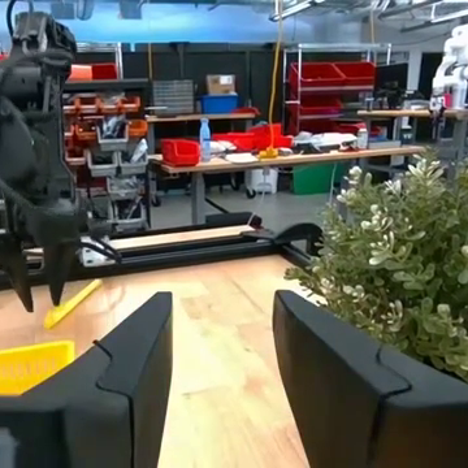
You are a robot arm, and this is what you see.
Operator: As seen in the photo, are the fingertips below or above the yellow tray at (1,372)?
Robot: Above.
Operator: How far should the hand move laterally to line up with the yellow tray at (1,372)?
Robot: 0.165 m left.
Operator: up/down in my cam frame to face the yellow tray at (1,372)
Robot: Down.
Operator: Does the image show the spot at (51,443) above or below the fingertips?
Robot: Below.
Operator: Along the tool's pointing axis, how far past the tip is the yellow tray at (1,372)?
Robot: 0.198 m.
